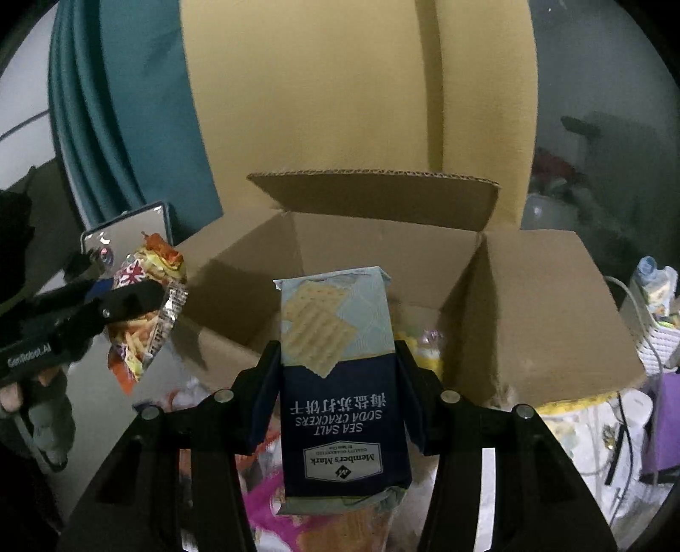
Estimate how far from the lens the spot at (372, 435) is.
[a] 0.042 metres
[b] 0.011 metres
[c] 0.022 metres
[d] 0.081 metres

[d]

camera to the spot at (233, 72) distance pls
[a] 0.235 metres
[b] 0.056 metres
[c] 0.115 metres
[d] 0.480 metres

[a]

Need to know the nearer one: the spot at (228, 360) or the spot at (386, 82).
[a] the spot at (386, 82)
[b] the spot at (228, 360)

[b]

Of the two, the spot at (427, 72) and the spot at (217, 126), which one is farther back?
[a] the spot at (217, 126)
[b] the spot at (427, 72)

[a]

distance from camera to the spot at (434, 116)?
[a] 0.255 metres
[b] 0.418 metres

[a]

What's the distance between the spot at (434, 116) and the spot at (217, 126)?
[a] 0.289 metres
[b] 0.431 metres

[a]

